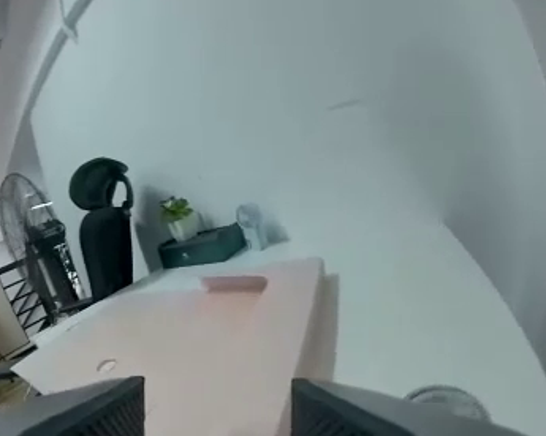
[request] Which sits in front relative to the camera, the surface at <203, 237> or the surface at <212, 338>? Answer in a sentence.
[reply] When the surface at <203, 237> and the surface at <212, 338> are compared by distance to the camera, the closer is the surface at <212, 338>.
[request] Find the real distance, not the image one, between the surface at <106, 283> and the surface at <212, 338>. Answer in a sentence.
[reply] The distance of the surface at <106, 283> from the surface at <212, 338> is about 19.6 inches.
[request] How much farther from the viewer is the surface at <212, 190> than the surface at <106, 283>? Answer in a sentence.
[reply] The surface at <212, 190> is more remote from the camera than the surface at <106, 283> by 8.4 inches.
[request] How far is the surface at <21, 335> from where the picture was taken? Answer in a sentence.
[reply] Seen from the camera, the surface at <21, 335> lies at a depth of 55.6 inches.
